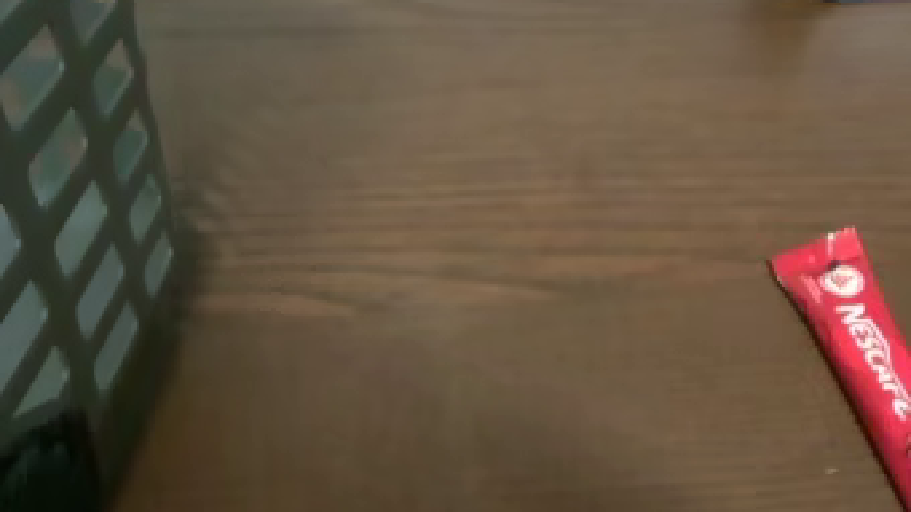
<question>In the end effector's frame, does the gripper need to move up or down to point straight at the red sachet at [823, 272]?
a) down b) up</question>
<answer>a)</answer>
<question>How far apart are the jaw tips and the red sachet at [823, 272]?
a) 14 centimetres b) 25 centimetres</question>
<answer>b)</answer>
